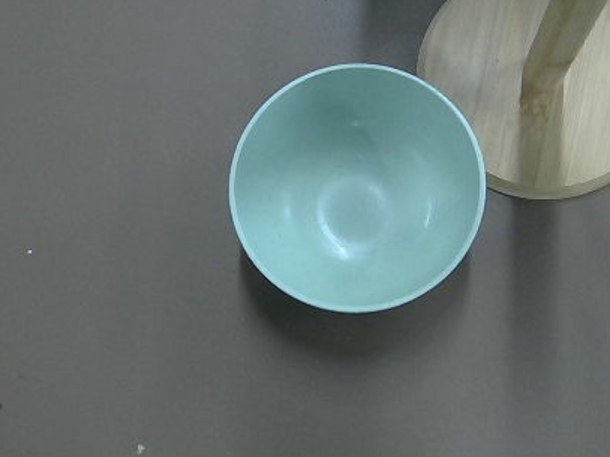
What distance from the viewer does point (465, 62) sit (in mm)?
414

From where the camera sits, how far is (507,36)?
1.354ft

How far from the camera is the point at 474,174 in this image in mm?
356

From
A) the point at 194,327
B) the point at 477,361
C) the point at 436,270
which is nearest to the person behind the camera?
the point at 436,270

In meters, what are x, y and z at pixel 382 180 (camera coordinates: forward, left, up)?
(0.405, -0.046, 0.028)

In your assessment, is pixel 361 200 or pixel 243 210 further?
pixel 361 200

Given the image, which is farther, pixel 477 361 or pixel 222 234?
pixel 222 234

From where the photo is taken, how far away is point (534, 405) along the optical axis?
1.248 ft

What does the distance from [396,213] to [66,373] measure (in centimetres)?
21.6

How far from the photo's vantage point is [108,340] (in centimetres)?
42.1

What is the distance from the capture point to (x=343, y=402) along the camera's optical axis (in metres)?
0.395

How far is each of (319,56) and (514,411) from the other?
244mm

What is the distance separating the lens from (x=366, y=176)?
407mm

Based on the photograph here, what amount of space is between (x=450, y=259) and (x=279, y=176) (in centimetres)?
11.0

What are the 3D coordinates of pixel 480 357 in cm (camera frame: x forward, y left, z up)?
(38.9, -10.0, -7.4)

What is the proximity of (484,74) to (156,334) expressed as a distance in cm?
25.0

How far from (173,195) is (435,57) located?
181mm

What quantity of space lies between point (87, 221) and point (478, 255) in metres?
0.239

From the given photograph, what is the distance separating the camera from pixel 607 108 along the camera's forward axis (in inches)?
15.53

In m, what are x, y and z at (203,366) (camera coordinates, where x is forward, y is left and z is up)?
(0.411, 0.059, -0.081)

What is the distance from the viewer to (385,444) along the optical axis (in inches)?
15.27

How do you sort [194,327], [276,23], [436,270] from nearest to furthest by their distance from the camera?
1. [436,270]
2. [194,327]
3. [276,23]

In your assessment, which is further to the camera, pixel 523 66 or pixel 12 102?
pixel 12 102
